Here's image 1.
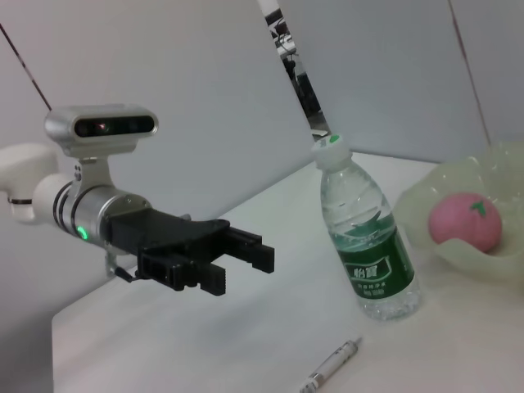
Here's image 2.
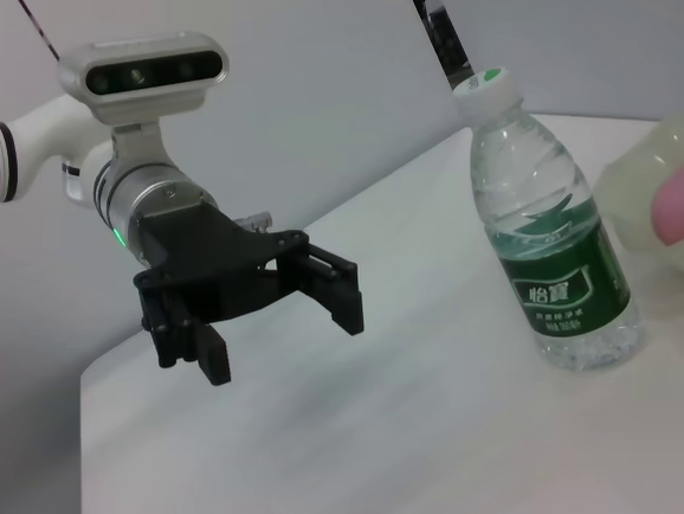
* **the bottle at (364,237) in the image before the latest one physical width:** 6.0 cm.
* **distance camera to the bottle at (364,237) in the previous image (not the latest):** 43.7 cm.
